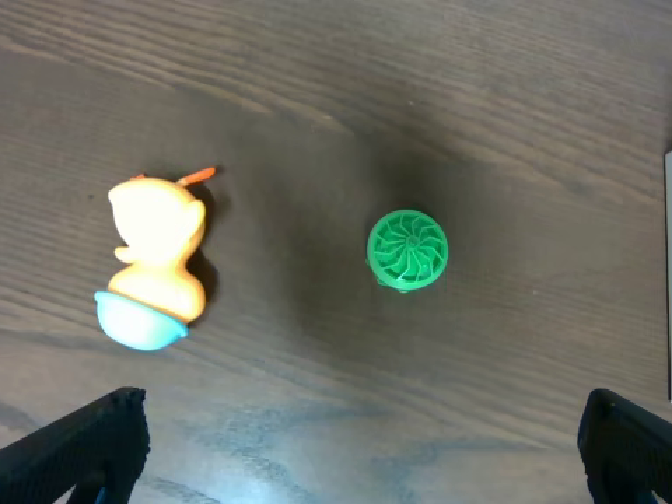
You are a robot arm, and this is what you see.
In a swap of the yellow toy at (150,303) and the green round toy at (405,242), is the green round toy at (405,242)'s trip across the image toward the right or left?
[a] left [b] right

[a] left

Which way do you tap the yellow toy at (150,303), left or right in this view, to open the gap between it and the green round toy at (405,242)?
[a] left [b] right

[a] left

